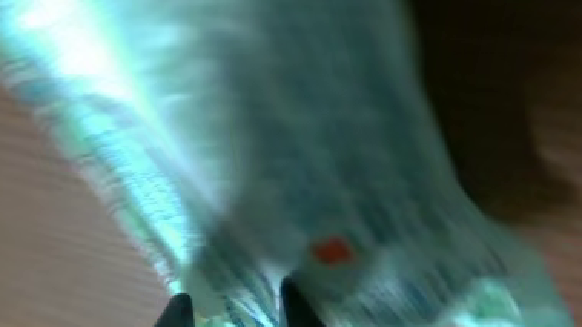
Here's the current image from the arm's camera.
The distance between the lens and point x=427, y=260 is 4.3 in.
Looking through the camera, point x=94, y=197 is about 4.8 in away.
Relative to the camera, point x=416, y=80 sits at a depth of 3.8 in.
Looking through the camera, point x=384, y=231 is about 4.2 in away.
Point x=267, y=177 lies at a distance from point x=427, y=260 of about 1.5 in.
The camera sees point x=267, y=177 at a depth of 4.0 in.
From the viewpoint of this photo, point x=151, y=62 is 3.7 in away.
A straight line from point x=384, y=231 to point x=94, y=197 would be 2.8 in long.
